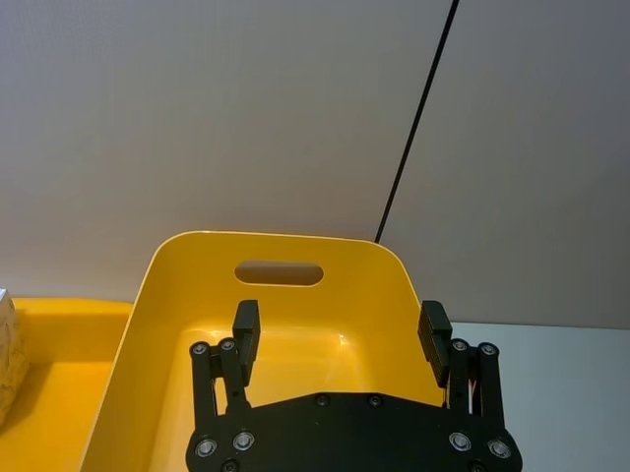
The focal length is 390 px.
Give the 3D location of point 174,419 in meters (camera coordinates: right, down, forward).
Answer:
(-0.117, 0.151, 0.316)

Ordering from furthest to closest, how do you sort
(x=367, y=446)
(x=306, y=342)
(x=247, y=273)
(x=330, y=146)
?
(x=306, y=342)
(x=247, y=273)
(x=330, y=146)
(x=367, y=446)

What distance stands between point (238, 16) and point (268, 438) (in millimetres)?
228

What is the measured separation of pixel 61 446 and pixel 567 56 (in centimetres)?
45.2

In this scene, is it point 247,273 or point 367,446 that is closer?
point 367,446

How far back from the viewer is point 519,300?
1.397 ft

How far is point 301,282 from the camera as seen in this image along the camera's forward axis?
1.248 feet

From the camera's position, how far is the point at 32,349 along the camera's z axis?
0.312 metres

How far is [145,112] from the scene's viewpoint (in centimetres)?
26.5

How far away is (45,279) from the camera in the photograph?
1.180 feet

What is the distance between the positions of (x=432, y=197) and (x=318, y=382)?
200 mm

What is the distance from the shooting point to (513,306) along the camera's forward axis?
43.1cm

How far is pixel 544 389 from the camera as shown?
0.398 meters

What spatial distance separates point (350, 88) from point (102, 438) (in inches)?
10.12

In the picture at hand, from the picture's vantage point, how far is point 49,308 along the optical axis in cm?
29.4

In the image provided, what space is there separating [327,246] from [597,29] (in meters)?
0.240

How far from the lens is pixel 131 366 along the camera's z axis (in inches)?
9.86

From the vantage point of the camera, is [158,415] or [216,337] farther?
[216,337]

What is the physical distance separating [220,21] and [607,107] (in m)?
0.277

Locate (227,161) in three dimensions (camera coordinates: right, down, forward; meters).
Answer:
(-0.067, -0.057, 0.293)

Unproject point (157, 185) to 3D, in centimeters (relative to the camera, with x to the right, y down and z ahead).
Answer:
(-12.5, -4.0, 30.3)

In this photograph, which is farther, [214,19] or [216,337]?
[216,337]

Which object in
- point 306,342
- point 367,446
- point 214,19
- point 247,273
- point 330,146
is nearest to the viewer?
point 367,446
